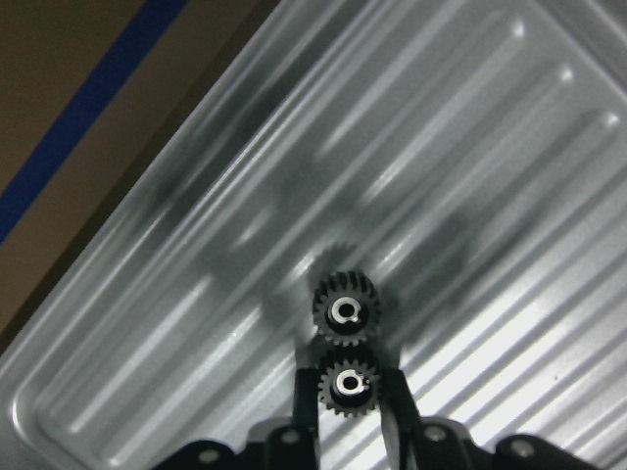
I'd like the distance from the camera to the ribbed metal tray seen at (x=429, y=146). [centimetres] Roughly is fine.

14

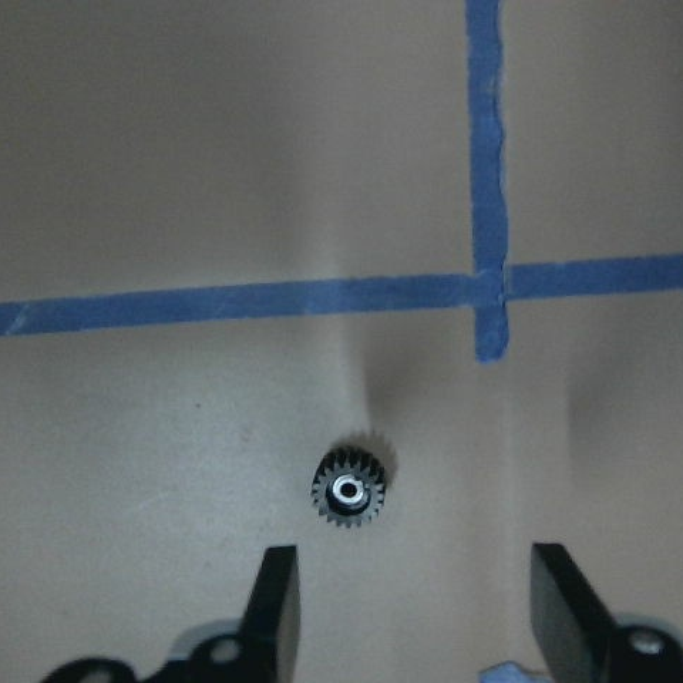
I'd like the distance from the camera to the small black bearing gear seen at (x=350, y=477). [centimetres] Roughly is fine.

20

